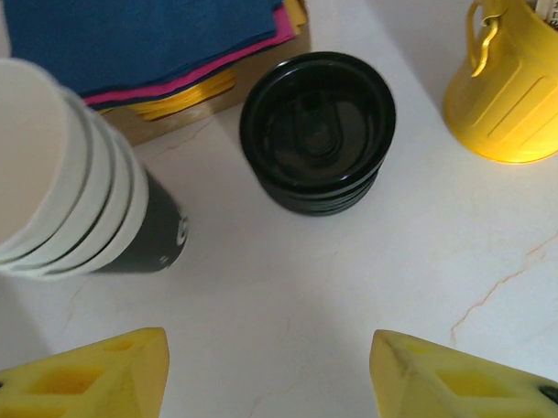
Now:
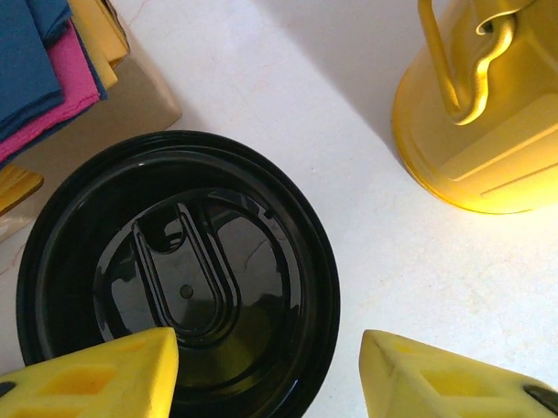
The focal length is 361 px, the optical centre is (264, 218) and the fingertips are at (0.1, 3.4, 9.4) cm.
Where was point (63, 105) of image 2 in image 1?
[275, 37]
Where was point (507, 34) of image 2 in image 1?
[495, 27]
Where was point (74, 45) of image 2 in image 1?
[283, 13]
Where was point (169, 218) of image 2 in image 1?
[315, 99]
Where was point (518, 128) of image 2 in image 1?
[500, 78]
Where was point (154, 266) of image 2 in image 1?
[302, 121]
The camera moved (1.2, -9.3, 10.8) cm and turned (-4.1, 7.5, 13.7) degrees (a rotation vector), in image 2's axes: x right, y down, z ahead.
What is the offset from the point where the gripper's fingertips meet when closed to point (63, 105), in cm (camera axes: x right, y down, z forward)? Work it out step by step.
Same point in image 1: (275, 37)
Lens distortion: small
Corrected for the turn = (275, 37) rotated by (4.1, -7.5, -13.7) degrees = (179, 10)
Parallax in x = 179 − 63 = 116 px
Pixels from centre = 179 − 264 = -85 px
Depth = (focal length × move right − pixels from centre × move ahead) ÷ parallax = (361 × 1.2 − (-85) × 10.8) ÷ 116 = (433.2 − (-918)) ÷ 116 = 1351.2 ÷ 116 = 11.6 cm
Right of the camera = (x − centre x) × depth ÷ focal length = (63 − 264) × 11.6 ÷ 361 = -6.5 cm
Down from the camera = (y − centre y) × depth ÷ focal length = (105 − 218) × 11.6 ÷ 361 = -3.6 cm
Offset = (right, down, depth) − fingertips = (-6.5, -3.6, 11.6) − (0.1, 3.4, 9.4) = (-6.6, -7.0, 2.2) cm
Between the fingers? no
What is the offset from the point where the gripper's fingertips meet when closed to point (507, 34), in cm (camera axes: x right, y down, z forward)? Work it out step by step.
Same point in image 1: (495, 27)
Lens distortion: small
Corrected for the turn = (495, 27) rotated by (4.1, -7.5, -13.7) degrees = (390, -37)
Parallax in x = 390 − 507 = -117 px
Pixels from centre = 390 − 264 = 126 px
Depth = (focal length × move right − pixels from centre × move ahead) ÷ parallax = (361 × 1.2 − 126 × 10.8) ÷ (-117) = (433.2 − 1360.8) ÷ (-117) = -927.6 ÷ (-117) = 7.9 cm
Right of the camera = (x − centre x) × depth ÷ focal length = (507 − 264) × 7.9 ÷ 361 = 5.3 cm
Down from the camera = (y − centre y) × depth ÷ focal length = (34 − 218) × 7.9 ÷ 361 = -4.0 cm
Offset = (right, down, depth) − fingertips = (5.3, -4.0, 7.9) − (0.1, 3.4, 9.4) = (5.2, -7.4, -1.5) cm
Between the fingers? no
